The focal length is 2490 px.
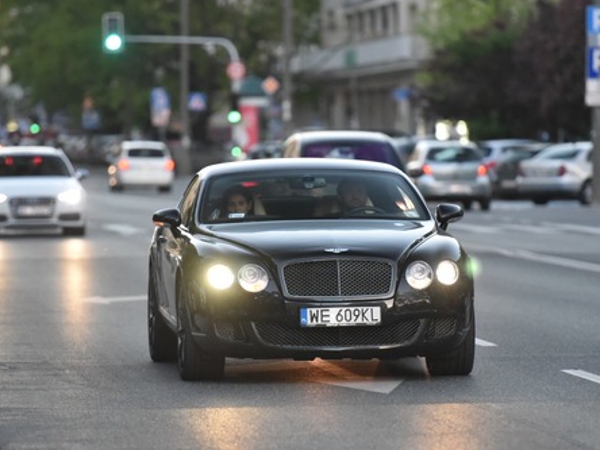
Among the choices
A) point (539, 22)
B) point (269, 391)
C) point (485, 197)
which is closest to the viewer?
point (269, 391)

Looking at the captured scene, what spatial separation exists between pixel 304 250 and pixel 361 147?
23.0 m

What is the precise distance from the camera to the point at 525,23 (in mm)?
78817

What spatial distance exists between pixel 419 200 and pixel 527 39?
2241 inches

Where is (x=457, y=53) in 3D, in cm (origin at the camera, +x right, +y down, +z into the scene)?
(504, -550, 7960)

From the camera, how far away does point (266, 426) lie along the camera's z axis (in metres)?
12.2

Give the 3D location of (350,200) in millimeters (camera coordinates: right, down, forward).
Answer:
(319, -153, 15671)

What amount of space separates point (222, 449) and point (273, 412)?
160cm

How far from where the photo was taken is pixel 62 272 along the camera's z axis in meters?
28.1

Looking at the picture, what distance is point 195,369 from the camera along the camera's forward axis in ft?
48.0

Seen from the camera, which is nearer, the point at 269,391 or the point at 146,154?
the point at 269,391

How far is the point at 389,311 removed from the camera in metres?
14.2

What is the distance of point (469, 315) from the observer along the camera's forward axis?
14.5 meters

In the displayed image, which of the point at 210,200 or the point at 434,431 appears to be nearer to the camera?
the point at 434,431

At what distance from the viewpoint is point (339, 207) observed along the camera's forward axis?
51.3ft

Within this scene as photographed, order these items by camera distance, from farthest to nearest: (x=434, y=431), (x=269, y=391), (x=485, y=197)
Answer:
(x=485, y=197) > (x=269, y=391) > (x=434, y=431)

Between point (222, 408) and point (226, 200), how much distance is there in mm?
2839

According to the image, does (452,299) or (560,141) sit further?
(560,141)

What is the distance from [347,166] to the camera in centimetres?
1609

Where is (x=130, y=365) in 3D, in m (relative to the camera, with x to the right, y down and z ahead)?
(-1.09, 0.90, 16.02)

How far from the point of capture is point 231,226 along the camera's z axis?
15.3m

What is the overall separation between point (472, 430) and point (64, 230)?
1113 inches

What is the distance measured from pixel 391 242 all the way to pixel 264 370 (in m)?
1.37
